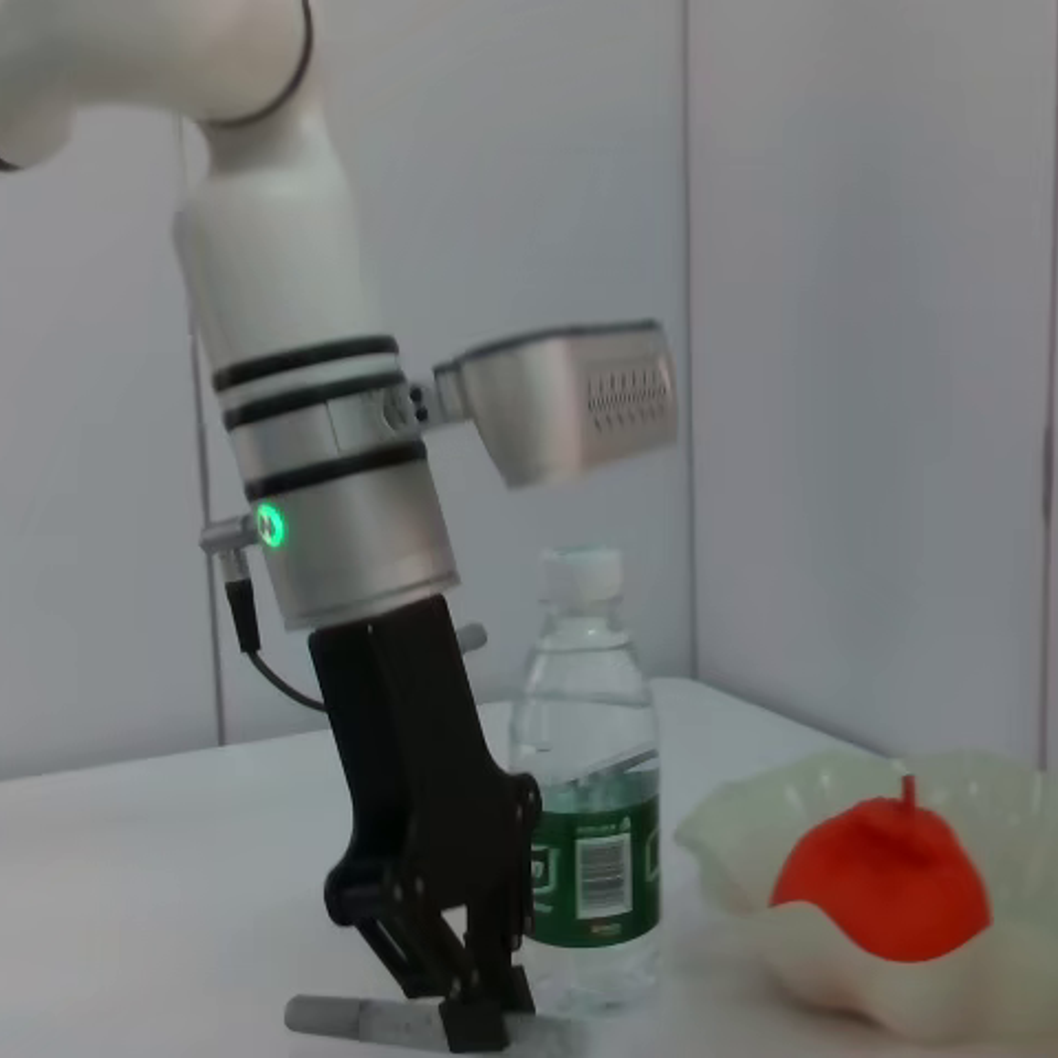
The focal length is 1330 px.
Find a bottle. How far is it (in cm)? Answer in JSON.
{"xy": [585, 732], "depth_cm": 51.5}
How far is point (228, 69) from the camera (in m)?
0.379
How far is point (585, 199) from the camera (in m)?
1.006
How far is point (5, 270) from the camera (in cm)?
83.0
